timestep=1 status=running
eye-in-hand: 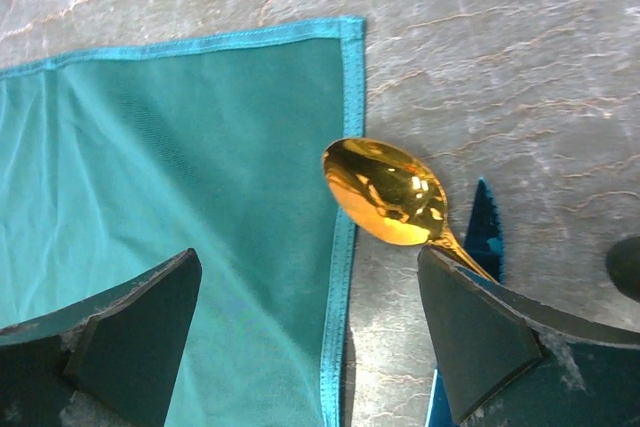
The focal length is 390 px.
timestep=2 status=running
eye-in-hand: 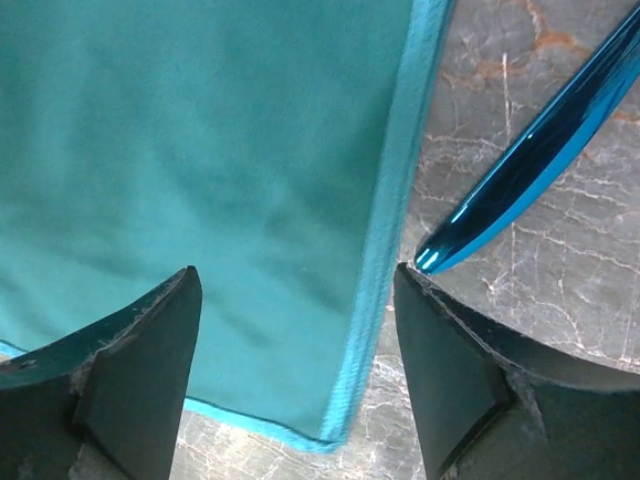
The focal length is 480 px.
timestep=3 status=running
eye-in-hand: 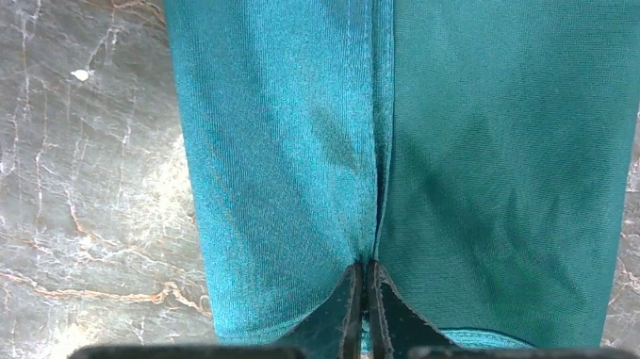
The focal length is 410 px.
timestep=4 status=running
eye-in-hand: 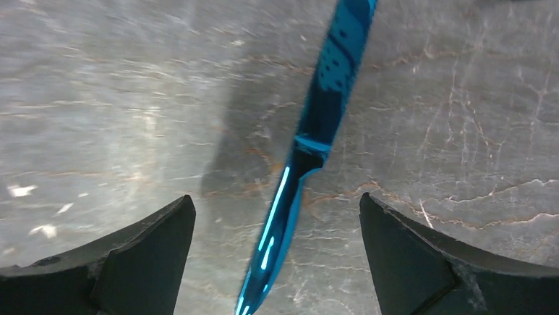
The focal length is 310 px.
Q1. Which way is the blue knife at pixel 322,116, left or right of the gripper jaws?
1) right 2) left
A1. 1)

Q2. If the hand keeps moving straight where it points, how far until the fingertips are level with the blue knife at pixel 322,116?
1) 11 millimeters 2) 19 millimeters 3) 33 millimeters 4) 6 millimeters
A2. 3)

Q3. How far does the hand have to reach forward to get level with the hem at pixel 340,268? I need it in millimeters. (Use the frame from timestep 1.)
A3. 9 millimeters

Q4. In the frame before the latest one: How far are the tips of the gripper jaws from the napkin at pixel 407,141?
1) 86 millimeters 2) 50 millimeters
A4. 2)

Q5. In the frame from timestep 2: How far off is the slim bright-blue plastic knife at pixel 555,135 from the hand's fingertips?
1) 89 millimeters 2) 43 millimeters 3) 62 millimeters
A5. 1)

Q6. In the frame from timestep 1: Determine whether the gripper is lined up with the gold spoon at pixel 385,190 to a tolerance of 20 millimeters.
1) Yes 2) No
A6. 2)

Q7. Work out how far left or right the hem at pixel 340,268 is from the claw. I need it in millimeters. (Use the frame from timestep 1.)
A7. 15 millimeters right

